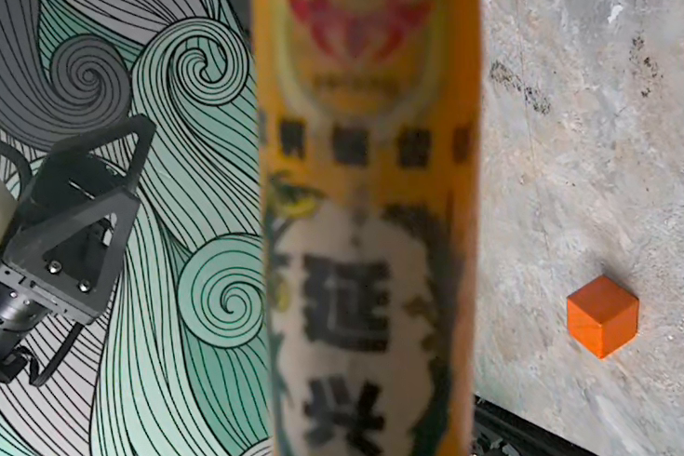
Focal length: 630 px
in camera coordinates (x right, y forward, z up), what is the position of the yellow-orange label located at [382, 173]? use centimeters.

0.1, 4.9, 0.4

